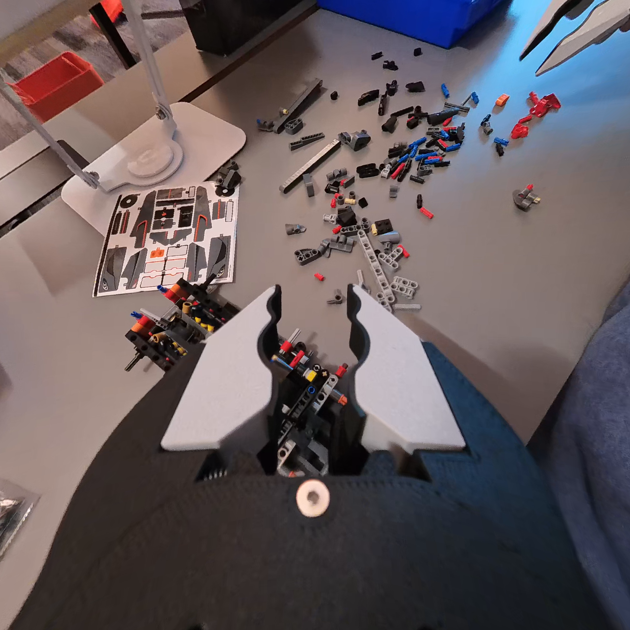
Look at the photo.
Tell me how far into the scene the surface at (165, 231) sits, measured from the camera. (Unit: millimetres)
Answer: About 312 mm from the camera.
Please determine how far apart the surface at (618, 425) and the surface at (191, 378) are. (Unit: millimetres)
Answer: It's about 238 mm.
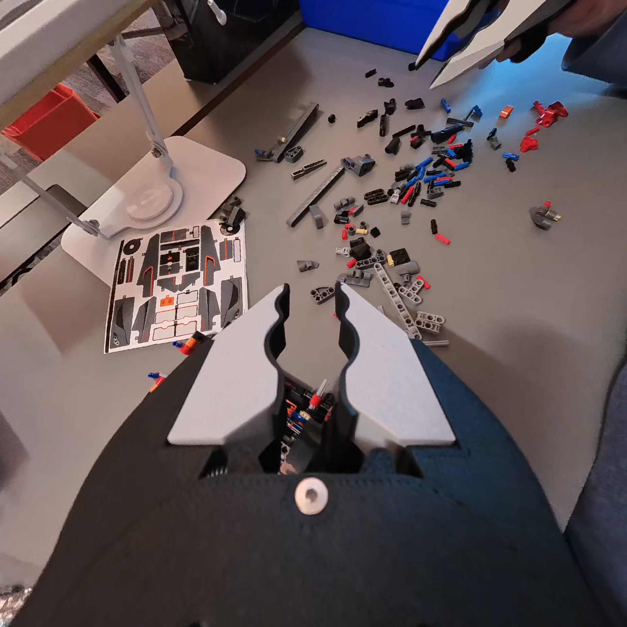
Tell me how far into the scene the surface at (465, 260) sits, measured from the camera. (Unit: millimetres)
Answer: About 263 mm from the camera.
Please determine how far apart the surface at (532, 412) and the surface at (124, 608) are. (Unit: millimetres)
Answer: It's about 266 mm.
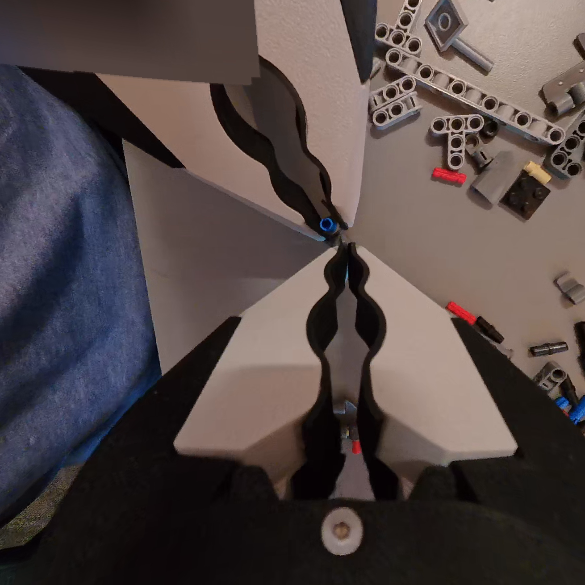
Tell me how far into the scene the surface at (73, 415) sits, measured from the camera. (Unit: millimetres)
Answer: About 261 mm from the camera.
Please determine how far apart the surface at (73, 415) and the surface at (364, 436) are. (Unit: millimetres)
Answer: It's about 238 mm.
